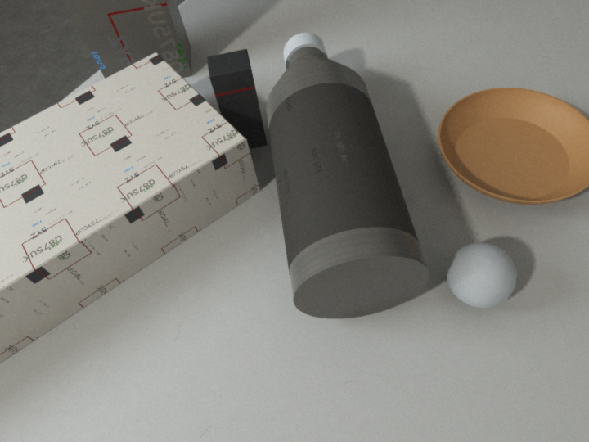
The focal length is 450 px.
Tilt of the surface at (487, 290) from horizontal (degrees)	54°
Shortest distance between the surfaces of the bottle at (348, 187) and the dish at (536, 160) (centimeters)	4 centimeters
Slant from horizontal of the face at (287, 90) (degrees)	33°
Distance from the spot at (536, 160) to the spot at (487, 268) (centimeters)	11 centimeters
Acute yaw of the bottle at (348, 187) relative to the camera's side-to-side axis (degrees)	82°
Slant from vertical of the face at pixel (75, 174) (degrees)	90°
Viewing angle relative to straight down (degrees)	34°
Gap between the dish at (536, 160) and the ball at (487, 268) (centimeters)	3 centimeters
